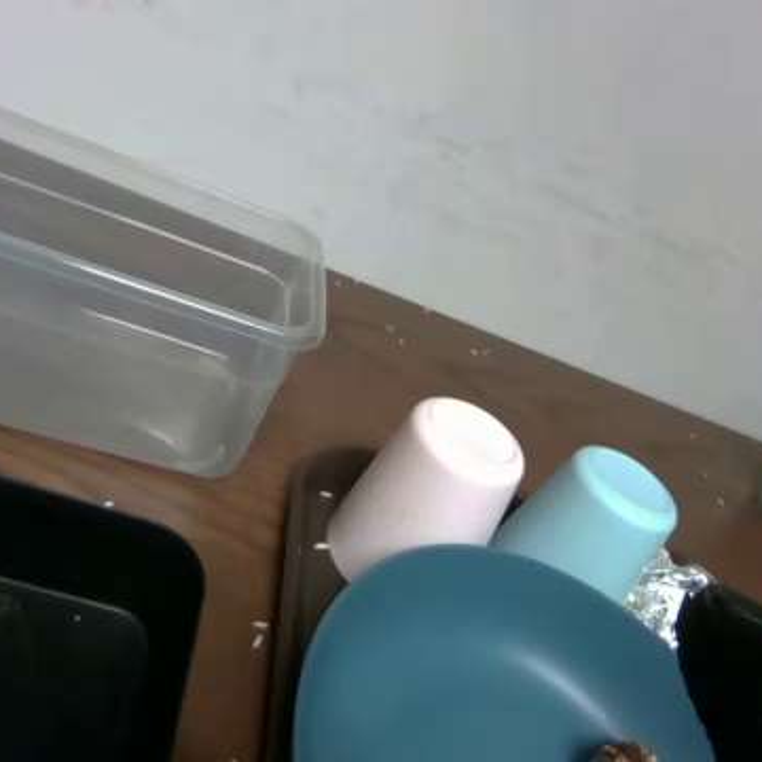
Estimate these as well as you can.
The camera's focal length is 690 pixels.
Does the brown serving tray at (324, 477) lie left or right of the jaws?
My answer: left.
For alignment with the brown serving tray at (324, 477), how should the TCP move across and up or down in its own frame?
Shift 1.7 cm left and 13.9 cm down.
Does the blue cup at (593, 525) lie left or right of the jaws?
My answer: right.
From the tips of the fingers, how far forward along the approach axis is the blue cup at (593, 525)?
18.4 cm along the approach axis.
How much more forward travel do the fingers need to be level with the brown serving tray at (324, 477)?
Still 24.3 cm.
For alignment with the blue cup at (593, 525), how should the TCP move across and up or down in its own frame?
Go 10.9 cm right and 12.5 cm down.
